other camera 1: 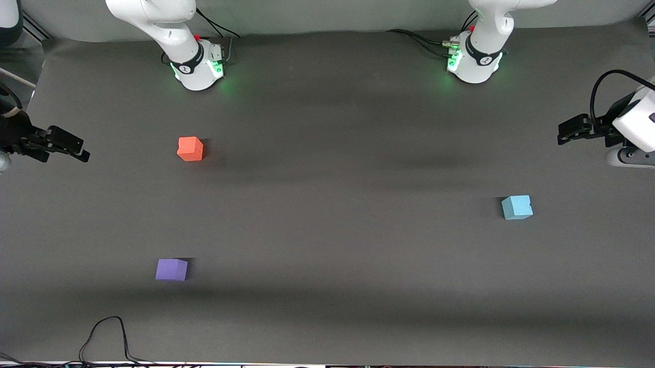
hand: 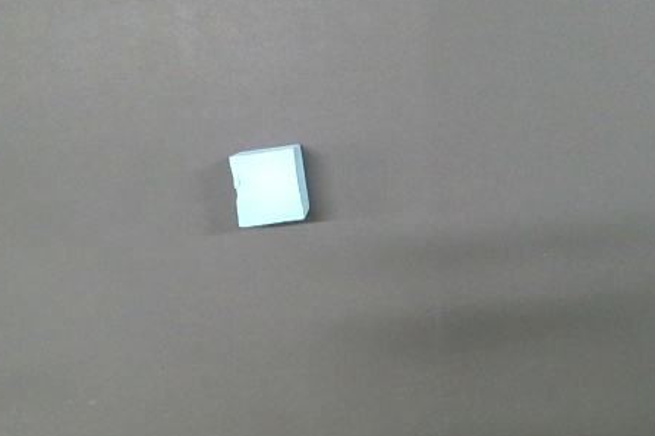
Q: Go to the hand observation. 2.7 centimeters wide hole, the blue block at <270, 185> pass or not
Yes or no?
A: No.
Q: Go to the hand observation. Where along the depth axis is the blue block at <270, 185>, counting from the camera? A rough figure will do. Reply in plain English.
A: I'd say 50 centimeters.
